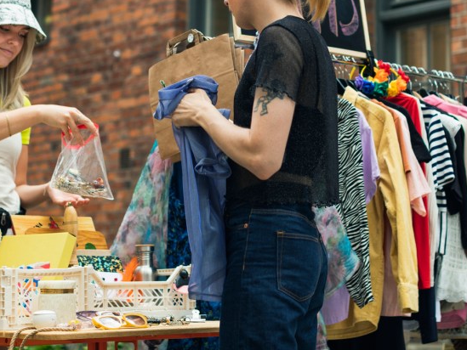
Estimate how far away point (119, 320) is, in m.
3.734
